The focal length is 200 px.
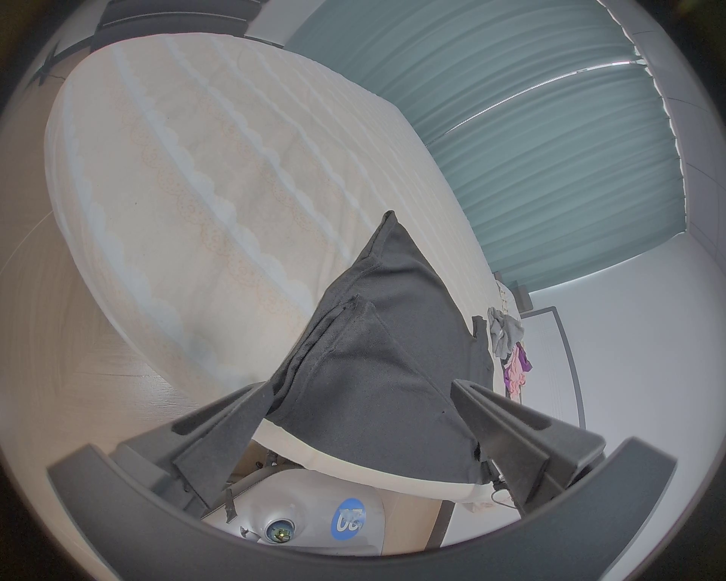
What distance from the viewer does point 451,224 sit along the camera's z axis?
2.199ft

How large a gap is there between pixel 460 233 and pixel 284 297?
2.702 feet

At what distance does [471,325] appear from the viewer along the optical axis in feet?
1.594

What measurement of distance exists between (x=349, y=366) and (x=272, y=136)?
249 mm

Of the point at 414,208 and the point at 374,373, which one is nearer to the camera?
the point at 374,373

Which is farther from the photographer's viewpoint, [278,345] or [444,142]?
[444,142]

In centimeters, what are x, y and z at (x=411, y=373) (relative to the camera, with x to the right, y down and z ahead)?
(5.7, 9.6, 21.8)

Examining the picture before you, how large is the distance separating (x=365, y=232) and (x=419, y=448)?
277mm

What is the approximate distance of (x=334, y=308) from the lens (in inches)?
6.74

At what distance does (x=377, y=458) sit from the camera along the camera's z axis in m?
0.153

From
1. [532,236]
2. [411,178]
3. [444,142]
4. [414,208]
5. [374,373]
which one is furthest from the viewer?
[532,236]

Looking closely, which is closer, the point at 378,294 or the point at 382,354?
the point at 382,354

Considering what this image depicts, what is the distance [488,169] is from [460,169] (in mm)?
224

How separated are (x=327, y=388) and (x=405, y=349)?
0.393 ft

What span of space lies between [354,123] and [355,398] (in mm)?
486

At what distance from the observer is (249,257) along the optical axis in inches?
5.15

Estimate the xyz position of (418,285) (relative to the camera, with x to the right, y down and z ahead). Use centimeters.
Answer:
(8.4, -0.9, 29.4)

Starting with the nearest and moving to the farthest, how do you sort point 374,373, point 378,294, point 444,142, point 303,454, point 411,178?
point 303,454 < point 374,373 < point 378,294 < point 411,178 < point 444,142

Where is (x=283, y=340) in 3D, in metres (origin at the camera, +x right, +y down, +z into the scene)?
(-0.058, 0.036, 0.135)

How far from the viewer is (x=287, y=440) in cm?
11.8

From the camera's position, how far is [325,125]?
9.99 inches

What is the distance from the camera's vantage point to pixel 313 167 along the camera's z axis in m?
0.207

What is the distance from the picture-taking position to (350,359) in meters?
0.161
